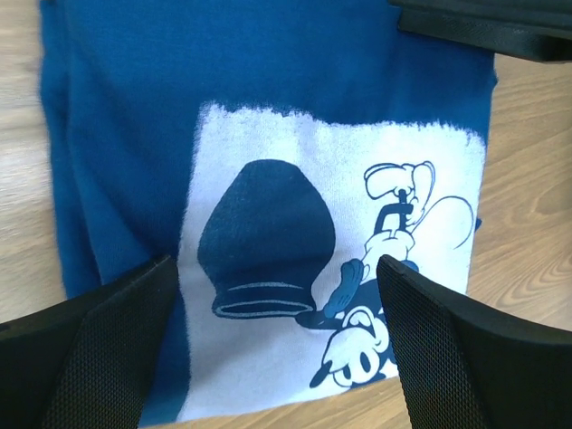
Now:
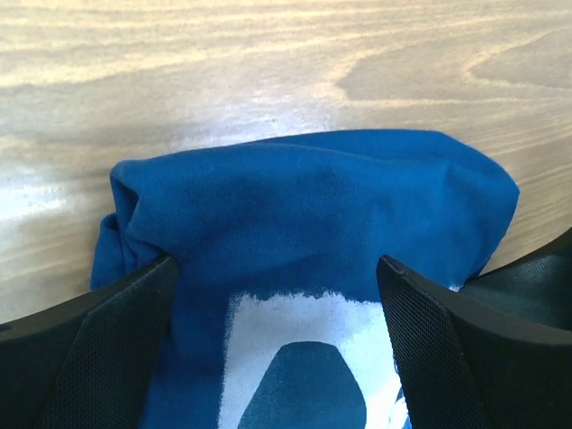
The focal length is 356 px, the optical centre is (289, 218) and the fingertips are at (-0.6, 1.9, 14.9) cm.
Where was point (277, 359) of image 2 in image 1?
[240, 178]
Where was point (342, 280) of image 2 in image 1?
[311, 100]
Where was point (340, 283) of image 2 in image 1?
[309, 103]
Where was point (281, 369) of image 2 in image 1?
[244, 187]
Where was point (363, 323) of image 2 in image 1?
[329, 143]
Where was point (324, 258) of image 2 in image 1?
[293, 75]
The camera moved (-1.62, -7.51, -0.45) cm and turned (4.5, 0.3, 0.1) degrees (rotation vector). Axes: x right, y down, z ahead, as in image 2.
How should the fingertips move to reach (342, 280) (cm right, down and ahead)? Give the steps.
In image 1: (311, 100)
Lens distortion: small
Corrected for the turn = (311, 100) rotated by (-4.5, -0.3, -0.1) degrees = (308, 130)
Disparity in y = 130 - 280 = -150 px
Pixels from centre = 130 - 218 = -88 px
Depth = (focal length × move down - pixels from centre × move ahead) / disparity = (356 × (-7.51) - (-88) × (-0.45)) / (-150) = (-2673.56 - 39.6) / (-150) = -2713.16 / (-150) = 18.1 cm
Right of the camera = (x - centre x) × depth / focal length = (342 - 289) × 18.1 / 356 = 2.7 cm
Down from the camera = (y - centre y) × depth / focal length = (280 - 218) × 18.1 / 356 = 3.2 cm
From the fingertips = (right, down, depth) - fingertips = (2.7, 3.2, 18.1) - (-0.6, 1.9, 14.9) = (3.3, 1.3, 3.2) cm
If I closed now, would that point be between the fingertips? no
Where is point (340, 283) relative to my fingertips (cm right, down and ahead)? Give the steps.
In image 1: (309, 103)
Lens distortion: small
Corrected for the turn = (309, 103) rotated by (-4.5, -0.3, -0.1) degrees = (307, 133)
Disparity in y = 133 - 283 = -150 px
Pixels from centre = 133 - 218 = -85 px
Depth = (focal length × move down - pixels from centre × move ahead) / disparity = (356 × (-7.51) - (-85) × (-0.45)) / (-150) = (-2673.56 - 38.25) / (-150) = -2711.81 / (-150) = 18.1 cm
Right of the camera = (x - centre x) × depth / focal length = (340 - 289) × 18.1 / 356 = 2.6 cm
Down from the camera = (y - centre y) × depth / focal length = (283 - 218) × 18.1 / 356 = 3.3 cm
From the fingertips = (right, down, depth) - fingertips = (2.6, 3.3, 18.1) - (-0.6, 1.9, 14.9) = (3.2, 1.4, 3.2) cm
If I closed now, would that point be between the fingertips? no
